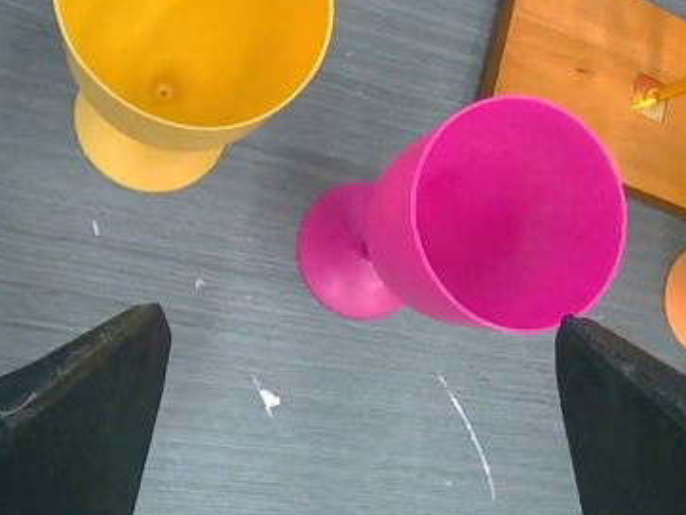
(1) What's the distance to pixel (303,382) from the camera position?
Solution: around 39.4 cm
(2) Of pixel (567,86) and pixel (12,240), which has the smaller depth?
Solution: pixel (12,240)
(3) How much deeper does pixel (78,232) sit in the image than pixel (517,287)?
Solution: around 6.1 cm
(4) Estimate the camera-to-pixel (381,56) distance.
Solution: around 41.8 cm
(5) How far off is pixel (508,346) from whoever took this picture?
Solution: around 43.3 cm
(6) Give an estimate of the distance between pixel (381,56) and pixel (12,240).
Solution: around 21.6 cm
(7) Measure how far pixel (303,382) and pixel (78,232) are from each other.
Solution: around 13.5 cm
